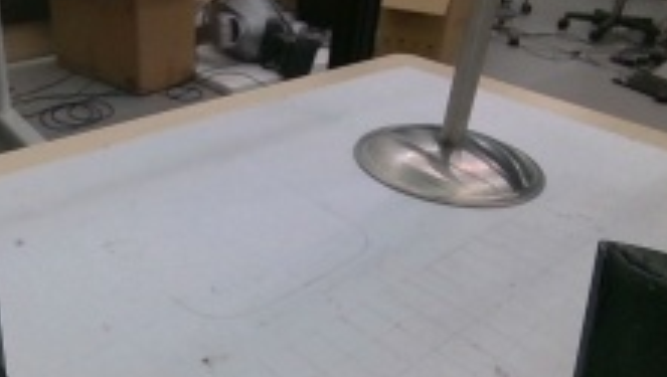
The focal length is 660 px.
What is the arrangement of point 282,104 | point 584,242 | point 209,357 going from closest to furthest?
point 209,357
point 584,242
point 282,104

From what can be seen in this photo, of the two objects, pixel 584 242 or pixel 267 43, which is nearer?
pixel 584 242

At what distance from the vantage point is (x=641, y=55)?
3469 millimetres

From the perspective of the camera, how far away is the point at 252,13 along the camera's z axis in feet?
8.550

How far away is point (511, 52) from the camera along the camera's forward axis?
339.6 cm

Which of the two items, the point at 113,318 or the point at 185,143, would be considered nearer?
the point at 113,318

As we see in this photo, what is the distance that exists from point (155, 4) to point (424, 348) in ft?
6.939

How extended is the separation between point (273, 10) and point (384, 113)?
2.120 metres

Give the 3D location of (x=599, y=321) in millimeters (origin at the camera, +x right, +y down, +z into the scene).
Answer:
(36, 19, 97)

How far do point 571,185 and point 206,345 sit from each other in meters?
0.345

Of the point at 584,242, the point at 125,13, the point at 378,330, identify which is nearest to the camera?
the point at 378,330

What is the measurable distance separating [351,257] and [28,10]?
250.0 cm

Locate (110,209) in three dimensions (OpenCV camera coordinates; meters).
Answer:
(-0.150, 0.014, 0.423)

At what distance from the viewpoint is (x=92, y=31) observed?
2324mm

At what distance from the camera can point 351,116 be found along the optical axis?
0.626 meters

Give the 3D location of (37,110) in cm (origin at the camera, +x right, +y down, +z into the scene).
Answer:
(-100.6, -27.3, 211.7)

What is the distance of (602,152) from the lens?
0.623 m

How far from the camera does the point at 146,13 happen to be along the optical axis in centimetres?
220.1

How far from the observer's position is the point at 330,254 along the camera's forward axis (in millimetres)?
409

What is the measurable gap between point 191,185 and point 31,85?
2.132 metres

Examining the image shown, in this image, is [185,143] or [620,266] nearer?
[620,266]

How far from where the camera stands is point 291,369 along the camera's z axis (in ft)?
1.023

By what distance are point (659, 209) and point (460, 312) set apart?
0.772ft
